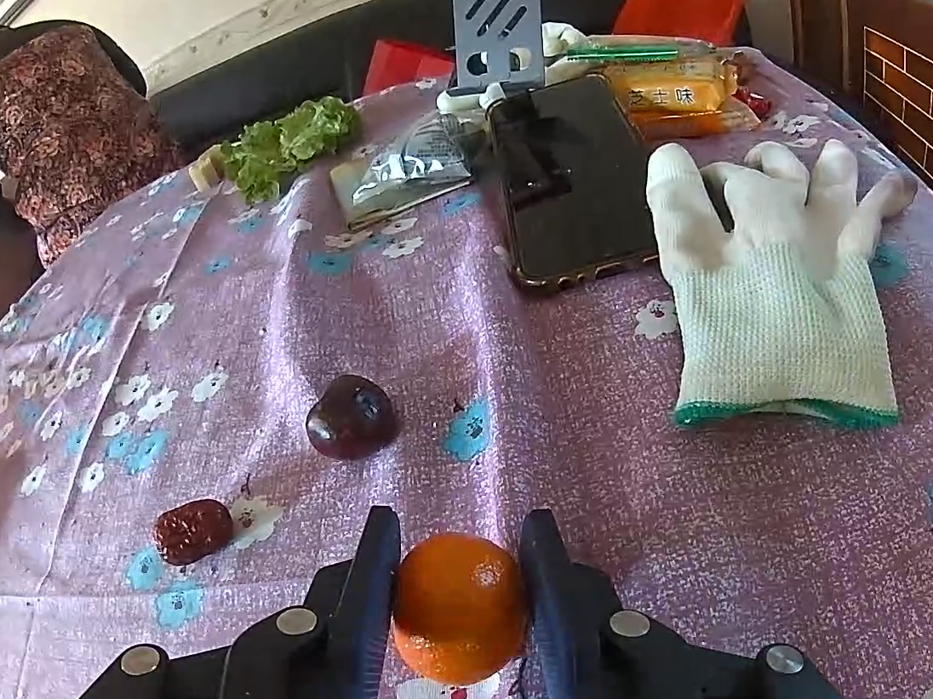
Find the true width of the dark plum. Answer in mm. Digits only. 30
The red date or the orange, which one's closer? orange
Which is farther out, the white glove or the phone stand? phone stand
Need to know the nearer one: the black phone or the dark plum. dark plum
